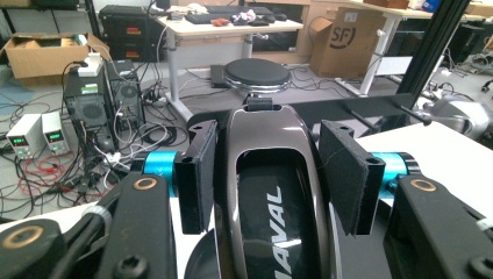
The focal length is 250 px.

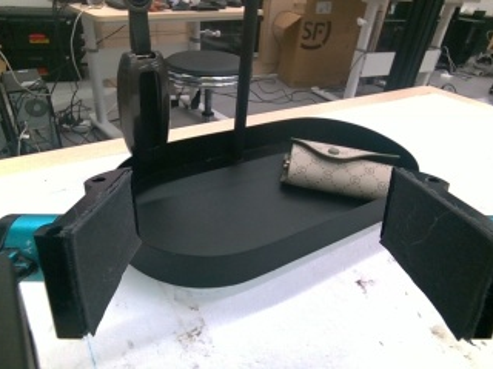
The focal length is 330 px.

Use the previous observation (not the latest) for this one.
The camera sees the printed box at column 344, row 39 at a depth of 2.52 metres.
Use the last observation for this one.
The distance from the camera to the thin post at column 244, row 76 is 0.31 metres.
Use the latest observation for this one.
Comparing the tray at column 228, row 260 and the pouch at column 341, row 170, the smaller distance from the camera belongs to the tray.
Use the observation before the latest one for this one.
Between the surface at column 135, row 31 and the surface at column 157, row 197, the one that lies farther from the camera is the surface at column 135, row 31.
